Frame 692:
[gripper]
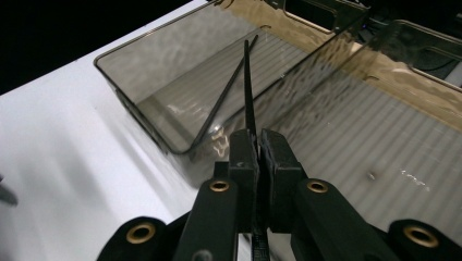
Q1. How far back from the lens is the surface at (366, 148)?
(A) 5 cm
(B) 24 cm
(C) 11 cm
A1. (B)

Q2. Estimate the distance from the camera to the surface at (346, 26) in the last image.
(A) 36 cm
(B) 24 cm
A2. (B)

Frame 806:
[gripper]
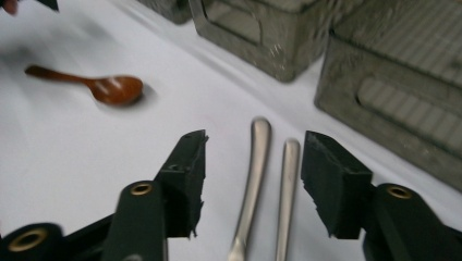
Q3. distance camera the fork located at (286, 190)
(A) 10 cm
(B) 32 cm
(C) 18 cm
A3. (C)

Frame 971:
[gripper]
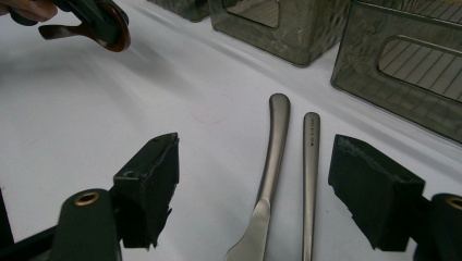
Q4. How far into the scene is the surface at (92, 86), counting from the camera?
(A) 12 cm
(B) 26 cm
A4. (B)

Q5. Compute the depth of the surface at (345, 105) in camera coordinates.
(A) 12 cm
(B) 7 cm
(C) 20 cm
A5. (C)

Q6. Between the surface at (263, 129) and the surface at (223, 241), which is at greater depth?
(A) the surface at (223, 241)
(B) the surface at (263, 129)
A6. (B)

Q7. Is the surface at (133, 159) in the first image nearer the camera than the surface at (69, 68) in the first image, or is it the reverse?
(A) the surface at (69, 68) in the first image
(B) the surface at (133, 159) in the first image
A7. (B)

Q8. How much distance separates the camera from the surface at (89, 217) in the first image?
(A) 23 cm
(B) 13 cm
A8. (A)

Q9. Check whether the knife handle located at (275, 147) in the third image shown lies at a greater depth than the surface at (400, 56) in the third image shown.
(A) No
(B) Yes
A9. (A)

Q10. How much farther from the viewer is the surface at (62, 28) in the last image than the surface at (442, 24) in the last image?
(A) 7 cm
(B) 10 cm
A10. (B)

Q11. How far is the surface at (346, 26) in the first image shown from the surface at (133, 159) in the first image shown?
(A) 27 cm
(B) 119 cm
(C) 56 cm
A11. (A)

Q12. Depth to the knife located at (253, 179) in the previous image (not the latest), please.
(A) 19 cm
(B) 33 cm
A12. (A)

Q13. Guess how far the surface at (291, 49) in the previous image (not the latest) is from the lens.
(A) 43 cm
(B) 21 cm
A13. (B)

